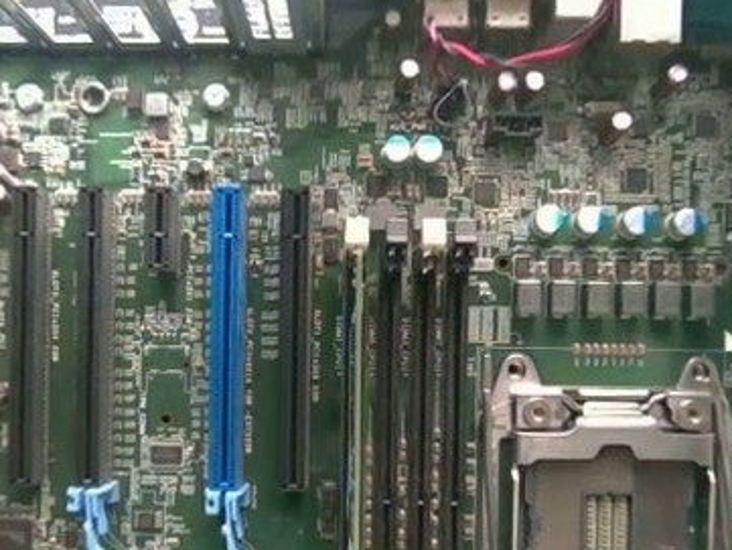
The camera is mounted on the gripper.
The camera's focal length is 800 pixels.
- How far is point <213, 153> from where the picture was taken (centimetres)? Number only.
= 24.9
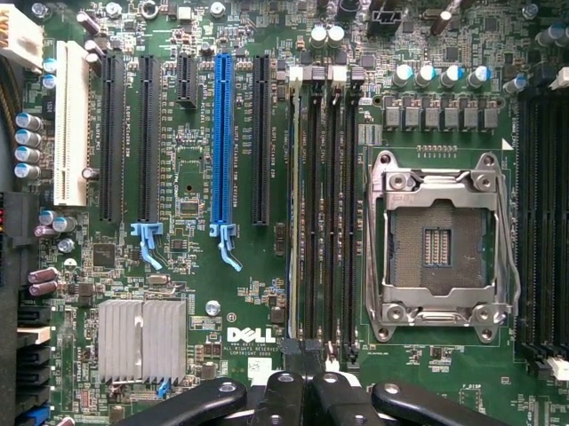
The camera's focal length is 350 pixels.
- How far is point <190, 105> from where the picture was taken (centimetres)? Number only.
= 18.8
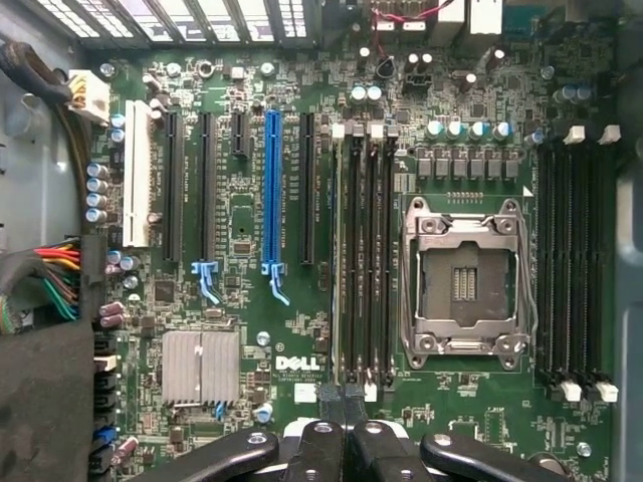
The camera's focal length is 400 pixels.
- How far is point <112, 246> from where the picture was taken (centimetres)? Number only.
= 24.2
